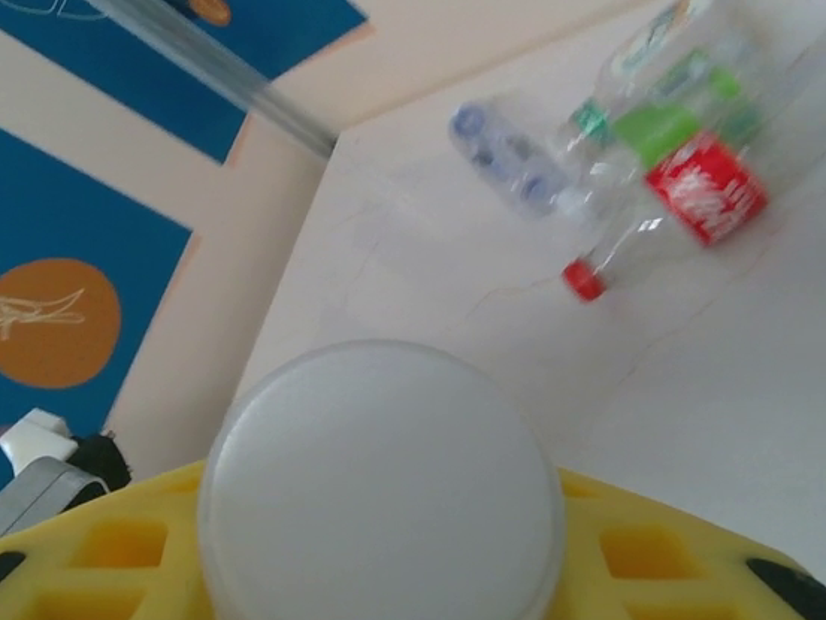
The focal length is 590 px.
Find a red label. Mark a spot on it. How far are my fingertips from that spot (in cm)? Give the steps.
Where the fingertips would meet: pixel (381, 490), depth ≈ 9.4 cm
Red label: pixel (702, 183), depth ≈ 34.8 cm
Ahead = object depth − fingertip depth = 34.8 − 9.4 = 25.4 cm
Right of the fingertips ≈ 19.5 cm
Down from the fingertips ≈ -9.2 cm
Distance = √(ahead² + right² + down²) = √(25.4² + 19.5² + (-9.2)²) = 33.3 cm
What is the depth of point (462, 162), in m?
0.643
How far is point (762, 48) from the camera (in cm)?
42.4
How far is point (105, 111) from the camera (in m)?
0.769
